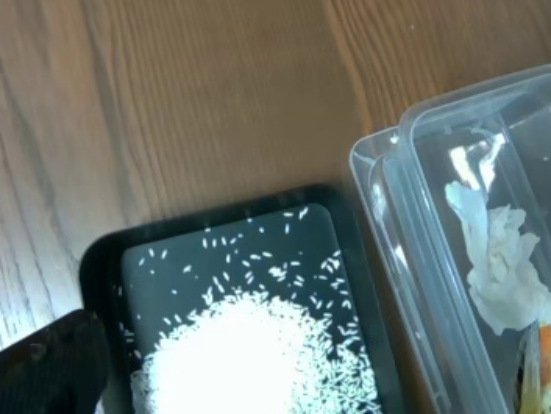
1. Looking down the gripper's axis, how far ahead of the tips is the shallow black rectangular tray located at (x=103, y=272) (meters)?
To be level with the shallow black rectangular tray located at (x=103, y=272), the gripper must still advance 0.213m.
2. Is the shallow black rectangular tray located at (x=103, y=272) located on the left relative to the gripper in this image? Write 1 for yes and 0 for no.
1
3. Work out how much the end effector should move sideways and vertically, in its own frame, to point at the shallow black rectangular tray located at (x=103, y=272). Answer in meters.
The in-plane displacement from the gripper axis to the shallow black rectangular tray located at (x=103, y=272) amounts to 0.161m to the left and 0.159m down.
